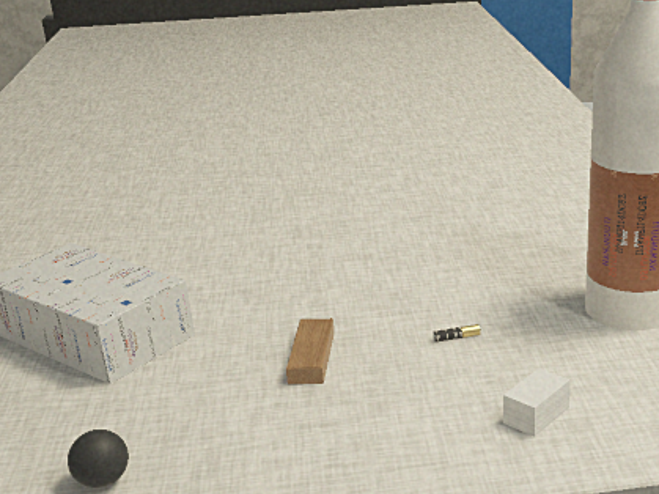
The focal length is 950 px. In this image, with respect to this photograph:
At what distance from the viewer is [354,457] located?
28.70 inches

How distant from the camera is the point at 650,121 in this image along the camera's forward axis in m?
0.78

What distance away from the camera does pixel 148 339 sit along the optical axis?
88.2cm

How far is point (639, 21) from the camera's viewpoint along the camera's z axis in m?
0.77

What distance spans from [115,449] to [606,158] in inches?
18.28

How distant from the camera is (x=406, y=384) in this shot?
2.669 ft

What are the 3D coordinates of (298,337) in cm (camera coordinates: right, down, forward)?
(-2.8, 8.2, 86.9)

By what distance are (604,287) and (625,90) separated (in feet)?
0.62

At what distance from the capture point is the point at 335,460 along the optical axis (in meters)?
0.73

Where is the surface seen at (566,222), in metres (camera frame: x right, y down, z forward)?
(0.277, -0.029, 1.093)

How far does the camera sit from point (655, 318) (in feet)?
2.80

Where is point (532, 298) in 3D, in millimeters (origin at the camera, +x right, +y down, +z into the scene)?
(202, 51, 933)

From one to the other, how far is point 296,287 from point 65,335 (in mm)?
237

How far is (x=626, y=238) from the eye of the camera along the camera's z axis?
824 millimetres

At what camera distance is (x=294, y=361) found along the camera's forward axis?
2.731ft
